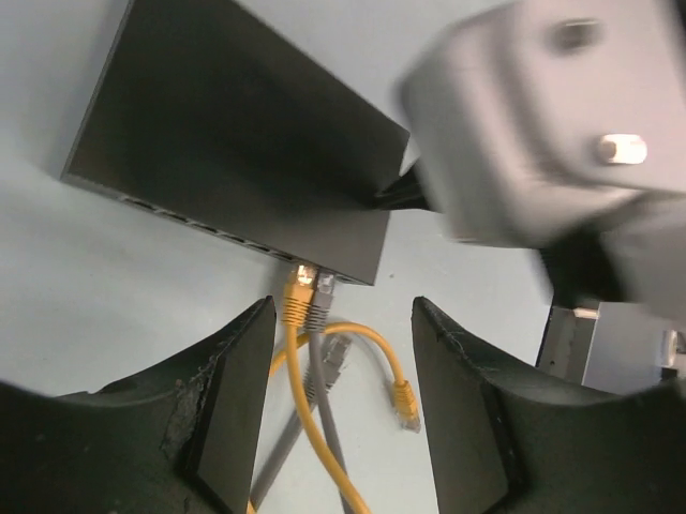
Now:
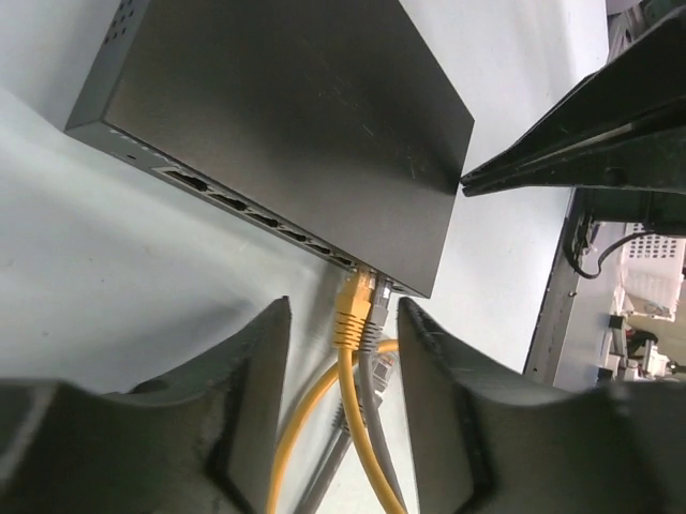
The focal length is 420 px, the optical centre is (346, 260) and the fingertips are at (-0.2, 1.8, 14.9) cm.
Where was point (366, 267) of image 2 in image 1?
[307, 262]
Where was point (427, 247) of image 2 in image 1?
[365, 246]
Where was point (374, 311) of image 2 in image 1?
[317, 296]
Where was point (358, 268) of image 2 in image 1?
[299, 262]
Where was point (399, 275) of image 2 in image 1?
[340, 268]
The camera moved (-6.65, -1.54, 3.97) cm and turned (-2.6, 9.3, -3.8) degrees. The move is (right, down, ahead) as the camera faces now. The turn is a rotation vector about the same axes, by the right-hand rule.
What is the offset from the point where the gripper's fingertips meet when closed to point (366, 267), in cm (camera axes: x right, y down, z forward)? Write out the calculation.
Match in image 1: (307, 262)
Lens distortion: small
With the camera's turn undone = (307, 262) rotated by (2.6, -9.3, 3.8) degrees = (237, 238)
Disparity in x = 237 - 366 = -129 px
Pixels from centre = 237 - 346 = -109 px
Depth = (focal length × move right - pixels from centre × move ahead) / disparity = (420 × (-6.65) - (-109) × 3.97) / (-129) = (-2793 - (-432.73)) / (-129) = -2360.27 / (-129) = 18.3 cm
Right of the camera = (x - centre x) × depth / focal length = (366 - 346) × 18.3 / 420 = 0.9 cm
Down from the camera = (y - centre y) × depth / focal length = (267 - 260) × 18.3 / 420 = 0.3 cm
Offset = (right, down, depth) - fingertips = (0.9, 0.3, 18.3) - (-0.2, 1.8, 14.9) = (1.1, -1.5, 3.4) cm
Between the fingers? no
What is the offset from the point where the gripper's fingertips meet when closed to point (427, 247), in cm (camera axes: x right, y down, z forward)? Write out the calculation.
Match in image 1: (365, 246)
Lens distortion: small
With the camera's turn undone = (365, 246) rotated by (2.6, -9.3, 3.8) degrees = (298, 226)
Disparity in x = 298 - 427 = -129 px
Pixels from centre = 298 - 346 = -48 px
Depth = (focal length × move right - pixels from centre × move ahead) / disparity = (420 × (-6.65) - (-48) × 3.97) / (-129) = (-2793 - (-190.56)) / (-129) = -2602.44 / (-129) = 20.2 cm
Right of the camera = (x - centre x) × depth / focal length = (427 - 346) × 20.2 / 420 = 3.9 cm
Down from the camera = (y - centre y) × depth / focal length = (247 - 260) × 20.2 / 420 = -0.6 cm
Offset = (right, down, depth) - fingertips = (3.9, -0.6, 20.2) - (-0.2, 1.8, 14.9) = (4.1, -2.4, 5.3) cm
Between the fingers? no
